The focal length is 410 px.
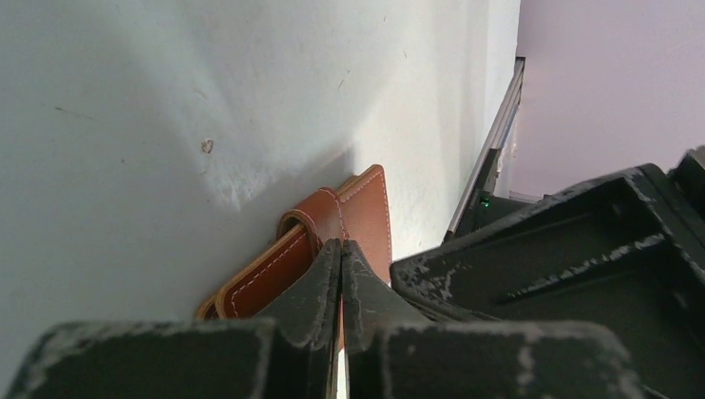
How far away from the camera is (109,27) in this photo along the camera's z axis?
0.269 feet

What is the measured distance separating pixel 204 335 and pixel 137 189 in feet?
0.246

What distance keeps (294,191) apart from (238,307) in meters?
0.051

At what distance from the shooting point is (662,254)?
11.4cm

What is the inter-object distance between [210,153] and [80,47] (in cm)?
4.1

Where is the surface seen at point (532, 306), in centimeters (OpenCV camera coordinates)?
(5.6, 3.3, 12.7)

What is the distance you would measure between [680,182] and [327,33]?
0.124 m

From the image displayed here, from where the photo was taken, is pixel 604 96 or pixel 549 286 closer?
pixel 549 286

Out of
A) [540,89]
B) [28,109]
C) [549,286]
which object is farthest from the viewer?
[540,89]

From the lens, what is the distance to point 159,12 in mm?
91

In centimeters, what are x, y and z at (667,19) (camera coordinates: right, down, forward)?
(40.5, -23.2, 52.7)

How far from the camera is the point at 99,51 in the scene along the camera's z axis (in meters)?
0.081

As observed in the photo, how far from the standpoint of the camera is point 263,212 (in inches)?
5.51

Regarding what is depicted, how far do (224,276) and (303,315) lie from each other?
5.9 cm

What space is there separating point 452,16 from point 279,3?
0.196m

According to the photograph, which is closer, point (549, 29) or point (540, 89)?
point (549, 29)

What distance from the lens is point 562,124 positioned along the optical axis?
0.689 metres

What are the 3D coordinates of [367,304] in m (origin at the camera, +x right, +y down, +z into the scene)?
(0.003, 0.022, 0.086)

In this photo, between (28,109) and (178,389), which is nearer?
(178,389)

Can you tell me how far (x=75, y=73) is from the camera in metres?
0.078

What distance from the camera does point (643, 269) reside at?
0.122 meters

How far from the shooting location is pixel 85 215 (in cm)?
8.5

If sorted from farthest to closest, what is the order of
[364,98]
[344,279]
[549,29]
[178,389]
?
[549,29]
[364,98]
[344,279]
[178,389]
